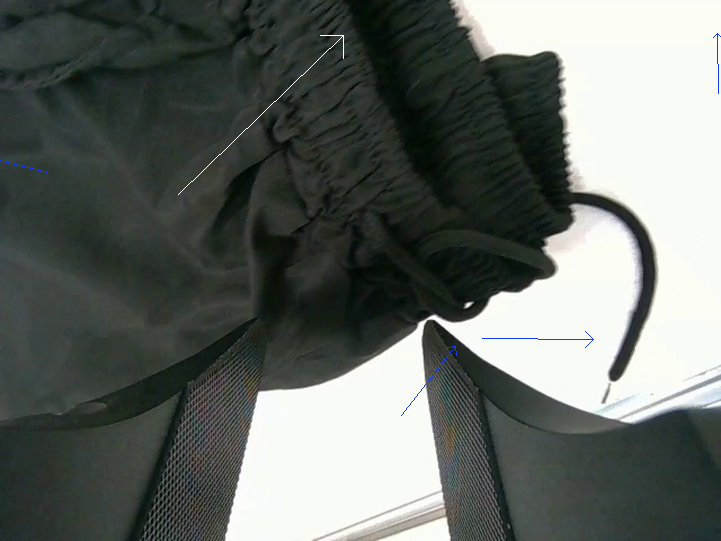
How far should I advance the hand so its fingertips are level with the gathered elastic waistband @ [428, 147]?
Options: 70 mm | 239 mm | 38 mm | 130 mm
38 mm
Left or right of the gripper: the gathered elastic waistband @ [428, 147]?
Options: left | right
right
